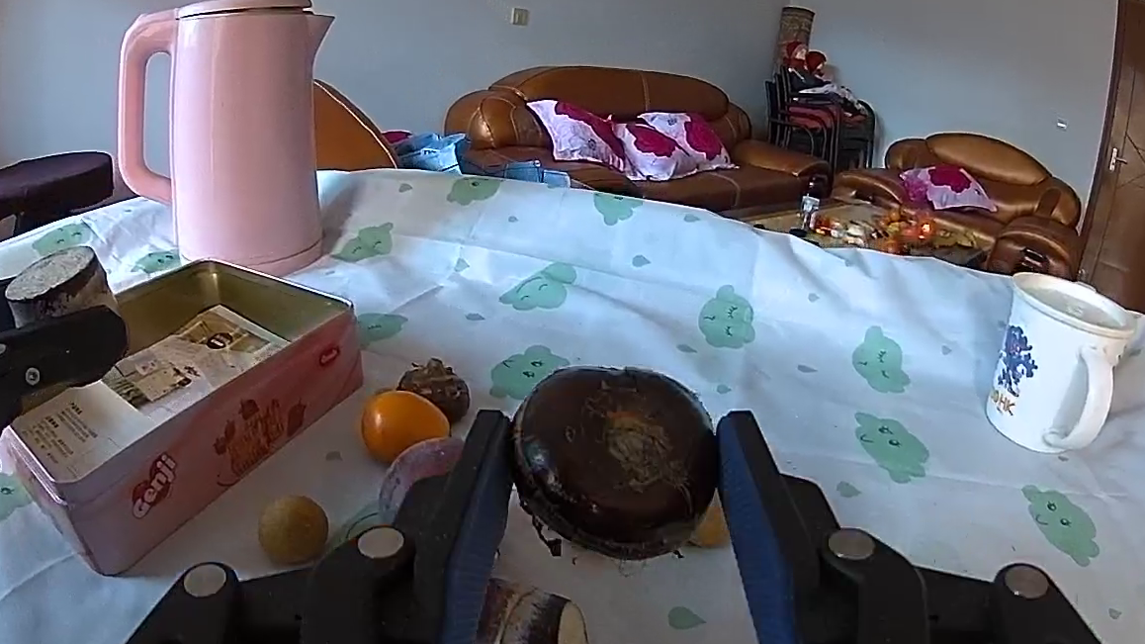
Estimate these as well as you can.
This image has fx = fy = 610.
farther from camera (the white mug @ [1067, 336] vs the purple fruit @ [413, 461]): the white mug
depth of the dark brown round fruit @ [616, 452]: 10.7cm
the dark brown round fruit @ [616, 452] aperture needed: 3.8cm
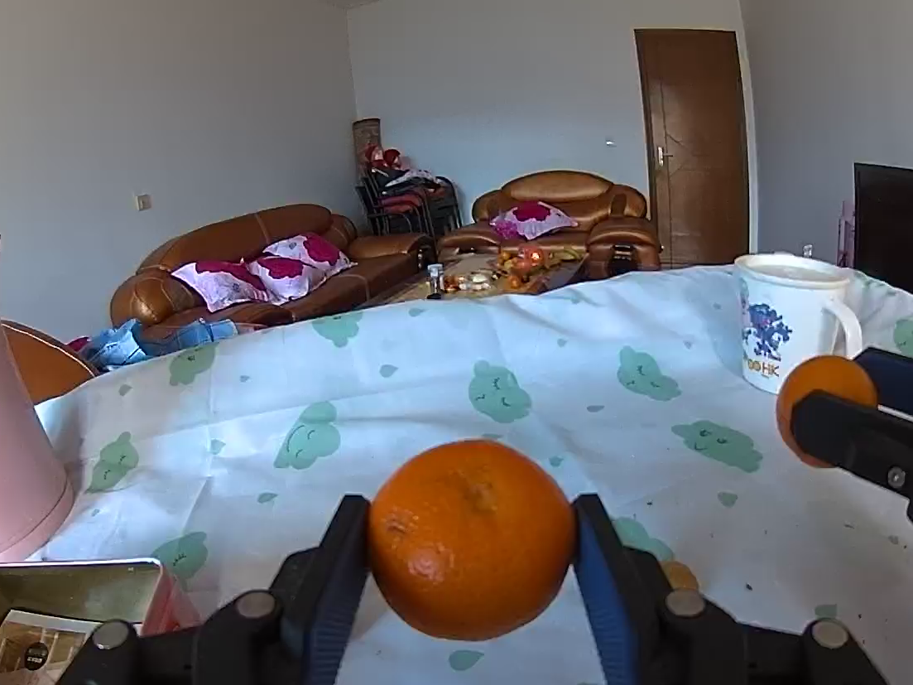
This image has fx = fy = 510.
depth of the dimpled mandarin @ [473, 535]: 9.5cm
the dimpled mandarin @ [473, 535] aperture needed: 4.4cm
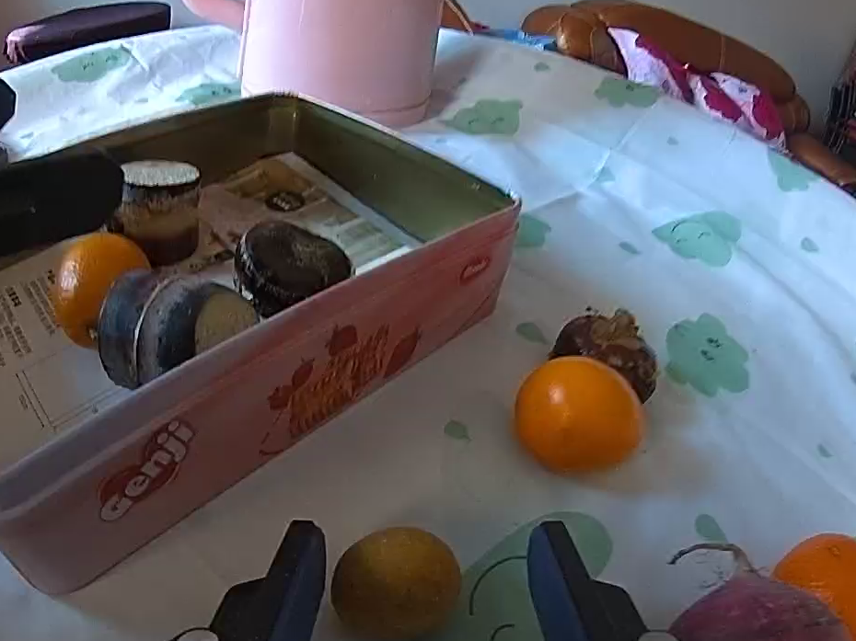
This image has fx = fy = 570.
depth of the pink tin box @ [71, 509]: 10.2cm
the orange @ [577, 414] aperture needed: 3.8cm
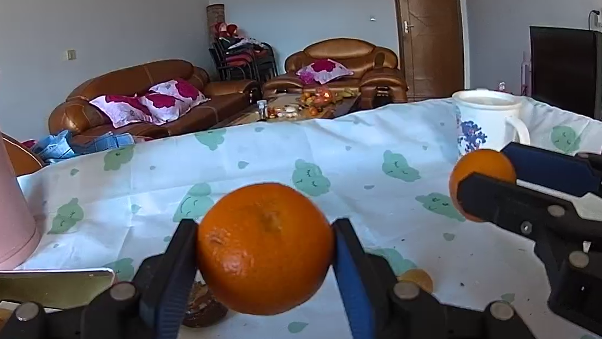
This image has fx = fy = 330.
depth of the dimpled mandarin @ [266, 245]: 9.5cm
